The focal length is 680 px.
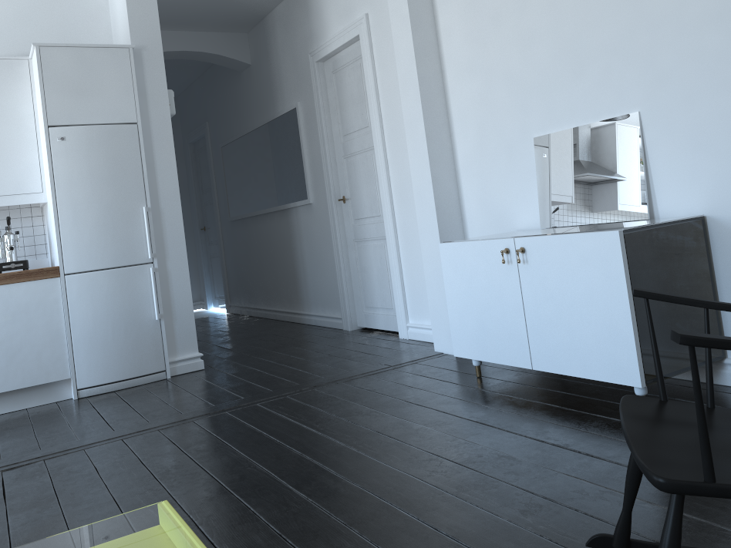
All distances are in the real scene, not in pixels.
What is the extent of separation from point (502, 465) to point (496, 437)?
29 cm

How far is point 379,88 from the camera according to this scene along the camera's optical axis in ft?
16.3

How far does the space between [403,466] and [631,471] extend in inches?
41.4

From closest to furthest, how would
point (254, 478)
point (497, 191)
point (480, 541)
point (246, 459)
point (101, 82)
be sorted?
point (480, 541) → point (254, 478) → point (246, 459) → point (497, 191) → point (101, 82)

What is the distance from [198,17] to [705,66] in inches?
197

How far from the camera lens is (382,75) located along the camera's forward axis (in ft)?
16.2

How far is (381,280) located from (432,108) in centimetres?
168

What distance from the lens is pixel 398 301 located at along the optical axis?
5.16 metres

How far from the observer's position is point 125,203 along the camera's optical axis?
4678 millimetres

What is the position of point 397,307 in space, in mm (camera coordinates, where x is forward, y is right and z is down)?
(5180, 242, 245)

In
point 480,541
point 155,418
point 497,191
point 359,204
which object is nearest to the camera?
point 480,541

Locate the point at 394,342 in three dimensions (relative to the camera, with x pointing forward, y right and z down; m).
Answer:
(5.08, 0.21, 0.50)

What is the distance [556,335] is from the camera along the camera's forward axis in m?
3.03

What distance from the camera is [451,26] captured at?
13.6 ft

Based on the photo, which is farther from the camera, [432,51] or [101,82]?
[101,82]

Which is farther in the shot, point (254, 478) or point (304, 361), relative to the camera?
point (304, 361)

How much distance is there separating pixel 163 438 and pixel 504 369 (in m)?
1.80

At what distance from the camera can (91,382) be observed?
4.60m

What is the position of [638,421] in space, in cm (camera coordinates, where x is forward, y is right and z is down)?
(148, 58, 31)

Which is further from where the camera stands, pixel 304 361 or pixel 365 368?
pixel 304 361

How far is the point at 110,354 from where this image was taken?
465cm

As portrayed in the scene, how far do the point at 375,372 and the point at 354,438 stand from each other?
1.21 m

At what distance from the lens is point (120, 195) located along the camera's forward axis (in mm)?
4658
